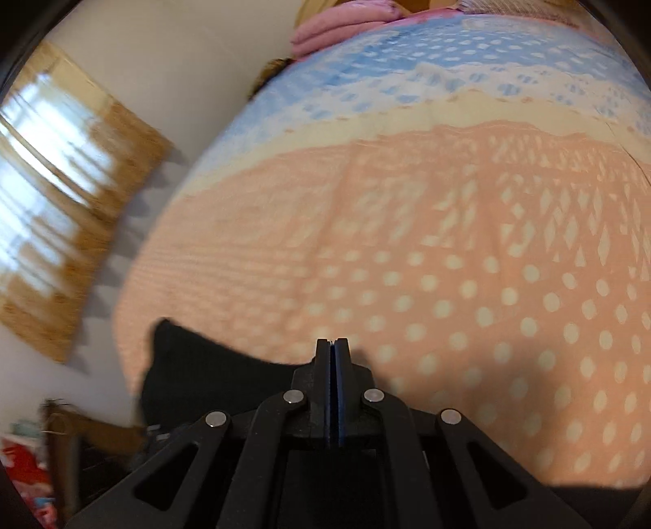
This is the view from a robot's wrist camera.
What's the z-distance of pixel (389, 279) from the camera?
Approximately 151 millimeters.

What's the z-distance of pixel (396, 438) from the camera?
Approximately 57 millimeters.

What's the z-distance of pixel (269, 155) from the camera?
Approximately 344 millimeters.

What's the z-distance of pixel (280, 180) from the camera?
Approximately 289 millimeters.

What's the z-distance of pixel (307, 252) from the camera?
Approximately 206 millimeters.

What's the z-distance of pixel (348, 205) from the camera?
Approximately 206 millimeters.

